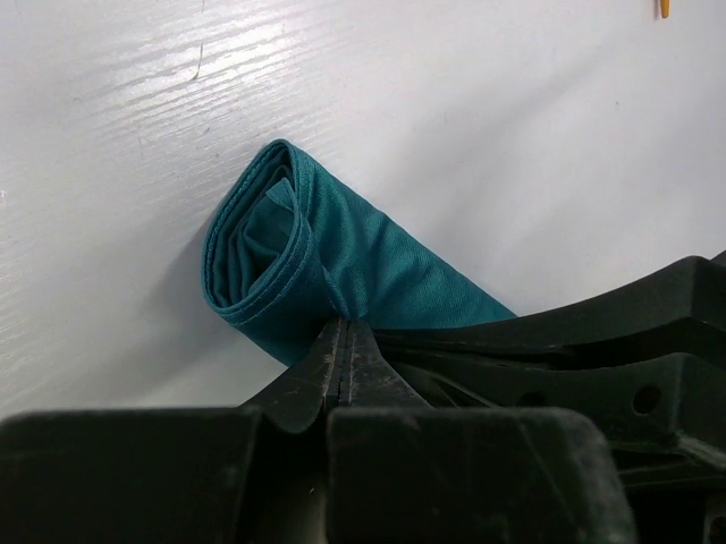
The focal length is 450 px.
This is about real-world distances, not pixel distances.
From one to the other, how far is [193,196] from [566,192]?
0.770ft

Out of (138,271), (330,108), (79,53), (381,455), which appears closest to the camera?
(381,455)

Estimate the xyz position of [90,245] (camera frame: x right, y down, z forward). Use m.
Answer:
(-0.087, -0.010, 0.139)

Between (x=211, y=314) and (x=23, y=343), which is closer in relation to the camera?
(x=23, y=343)

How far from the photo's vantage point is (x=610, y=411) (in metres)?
0.100

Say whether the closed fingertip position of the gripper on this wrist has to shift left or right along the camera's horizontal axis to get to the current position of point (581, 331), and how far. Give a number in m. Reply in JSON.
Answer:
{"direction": "right", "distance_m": 0.066}

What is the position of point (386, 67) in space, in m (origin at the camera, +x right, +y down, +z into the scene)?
(0.009, -0.091, 0.189)

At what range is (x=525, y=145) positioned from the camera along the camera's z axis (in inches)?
10.01

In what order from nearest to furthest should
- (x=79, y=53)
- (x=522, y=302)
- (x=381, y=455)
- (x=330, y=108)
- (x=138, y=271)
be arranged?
(x=381, y=455), (x=79, y=53), (x=138, y=271), (x=330, y=108), (x=522, y=302)

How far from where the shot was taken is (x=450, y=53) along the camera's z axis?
20.9cm

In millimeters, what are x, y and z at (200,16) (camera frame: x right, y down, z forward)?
(-54, -86, 144)

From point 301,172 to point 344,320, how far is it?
57 mm

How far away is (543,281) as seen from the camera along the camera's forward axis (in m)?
0.292

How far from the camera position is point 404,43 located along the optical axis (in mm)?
192

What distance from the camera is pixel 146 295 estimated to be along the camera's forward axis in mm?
151

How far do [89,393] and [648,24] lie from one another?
1.296ft

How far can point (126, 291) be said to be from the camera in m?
0.147

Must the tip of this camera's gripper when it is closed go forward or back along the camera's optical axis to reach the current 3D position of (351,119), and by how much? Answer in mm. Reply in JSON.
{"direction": "forward", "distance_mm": 35}

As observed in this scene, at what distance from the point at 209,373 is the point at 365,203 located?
0.093 metres

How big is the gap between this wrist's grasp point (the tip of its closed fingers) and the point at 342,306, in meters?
0.010

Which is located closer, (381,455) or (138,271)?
(381,455)

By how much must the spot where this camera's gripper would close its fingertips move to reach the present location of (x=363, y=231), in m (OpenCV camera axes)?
(0.005, -0.035, 0.031)

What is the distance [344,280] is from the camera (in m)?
0.168

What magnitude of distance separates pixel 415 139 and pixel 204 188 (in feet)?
0.329

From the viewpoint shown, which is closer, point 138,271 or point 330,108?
point 138,271

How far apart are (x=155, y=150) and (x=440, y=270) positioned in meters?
0.127

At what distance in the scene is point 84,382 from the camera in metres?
0.145
